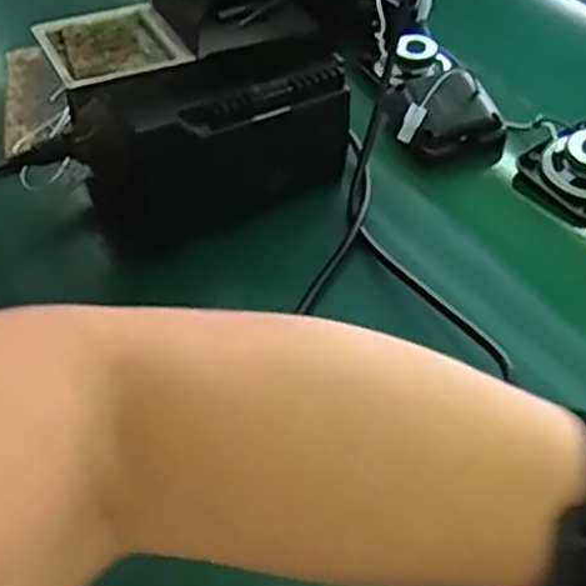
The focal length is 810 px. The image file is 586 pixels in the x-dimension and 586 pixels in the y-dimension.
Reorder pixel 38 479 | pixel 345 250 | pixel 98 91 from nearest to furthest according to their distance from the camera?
1. pixel 38 479
2. pixel 98 91
3. pixel 345 250

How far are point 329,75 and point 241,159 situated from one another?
71 mm

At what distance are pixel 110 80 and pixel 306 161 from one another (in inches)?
5.26

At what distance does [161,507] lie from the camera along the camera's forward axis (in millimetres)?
233

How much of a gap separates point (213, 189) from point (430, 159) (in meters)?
0.154

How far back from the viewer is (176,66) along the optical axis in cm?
42.1

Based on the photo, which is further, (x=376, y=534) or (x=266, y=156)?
(x=266, y=156)

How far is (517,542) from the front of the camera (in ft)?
0.774

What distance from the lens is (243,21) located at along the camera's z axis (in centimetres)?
49.4

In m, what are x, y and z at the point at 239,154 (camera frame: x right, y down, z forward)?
(-0.032, -0.083, 0.479)

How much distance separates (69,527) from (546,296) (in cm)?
35.6

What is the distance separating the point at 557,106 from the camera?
647 millimetres

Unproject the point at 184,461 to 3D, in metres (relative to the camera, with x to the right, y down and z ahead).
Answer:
(-0.031, 0.048, 0.226)

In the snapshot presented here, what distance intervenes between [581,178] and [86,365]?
0.384m

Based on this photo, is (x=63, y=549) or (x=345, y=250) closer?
(x=63, y=549)

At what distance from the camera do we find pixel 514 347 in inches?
18.93

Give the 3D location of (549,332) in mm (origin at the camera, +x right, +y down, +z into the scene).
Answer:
(152, 24, 484)

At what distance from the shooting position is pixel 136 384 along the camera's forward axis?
22.5cm

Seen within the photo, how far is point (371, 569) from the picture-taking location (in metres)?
0.249

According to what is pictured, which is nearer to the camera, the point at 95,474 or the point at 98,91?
the point at 95,474

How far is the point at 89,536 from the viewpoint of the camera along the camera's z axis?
22.8 cm

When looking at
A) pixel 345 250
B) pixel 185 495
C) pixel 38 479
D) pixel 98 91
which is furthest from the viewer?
pixel 345 250

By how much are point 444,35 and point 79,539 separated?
0.537 metres
